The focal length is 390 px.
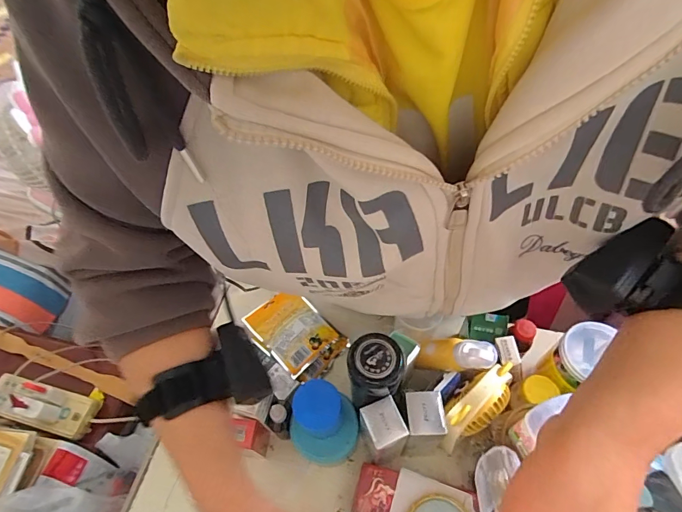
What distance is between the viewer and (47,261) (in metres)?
1.025

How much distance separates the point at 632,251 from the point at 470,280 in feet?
0.346

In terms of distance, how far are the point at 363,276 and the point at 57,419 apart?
30.45 inches

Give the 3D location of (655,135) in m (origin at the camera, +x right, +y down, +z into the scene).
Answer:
(0.166, -0.064, 0.211)

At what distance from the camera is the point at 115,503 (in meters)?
0.605

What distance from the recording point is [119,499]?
2.008 feet

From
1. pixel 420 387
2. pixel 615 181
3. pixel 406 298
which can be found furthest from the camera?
pixel 420 387

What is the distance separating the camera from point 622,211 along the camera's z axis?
9.56 inches

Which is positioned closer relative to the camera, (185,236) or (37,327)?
(185,236)

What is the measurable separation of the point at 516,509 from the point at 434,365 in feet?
1.172

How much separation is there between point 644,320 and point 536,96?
0.493ft

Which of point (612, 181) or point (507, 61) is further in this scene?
point (612, 181)

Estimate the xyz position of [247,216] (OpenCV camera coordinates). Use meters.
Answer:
(-0.057, -0.024, 0.231)

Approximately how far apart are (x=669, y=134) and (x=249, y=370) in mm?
325

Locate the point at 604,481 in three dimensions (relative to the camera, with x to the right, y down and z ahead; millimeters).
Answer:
(124, 106, 187)

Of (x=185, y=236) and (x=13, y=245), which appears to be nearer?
(x=185, y=236)

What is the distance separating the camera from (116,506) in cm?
60.5

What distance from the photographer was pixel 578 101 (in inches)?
6.70

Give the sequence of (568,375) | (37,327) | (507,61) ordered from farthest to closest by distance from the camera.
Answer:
(37,327)
(568,375)
(507,61)

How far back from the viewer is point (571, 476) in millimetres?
190

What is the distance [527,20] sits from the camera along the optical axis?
0.531 feet

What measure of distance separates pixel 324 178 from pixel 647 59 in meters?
0.155

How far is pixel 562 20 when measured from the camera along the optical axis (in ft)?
0.528
